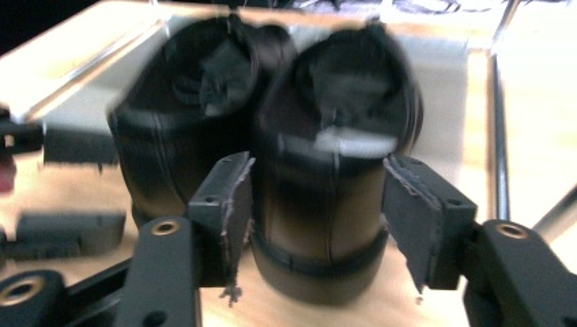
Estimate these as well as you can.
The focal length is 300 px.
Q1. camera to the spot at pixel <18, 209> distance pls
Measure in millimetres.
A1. around 249 millimetres

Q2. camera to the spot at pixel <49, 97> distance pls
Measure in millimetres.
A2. around 354 millimetres

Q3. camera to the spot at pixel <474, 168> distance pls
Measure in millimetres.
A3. around 229 millimetres

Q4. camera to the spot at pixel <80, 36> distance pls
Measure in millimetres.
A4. around 461 millimetres

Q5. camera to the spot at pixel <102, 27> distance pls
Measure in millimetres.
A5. around 474 millimetres

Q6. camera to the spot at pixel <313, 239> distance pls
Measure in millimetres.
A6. around 142 millimetres

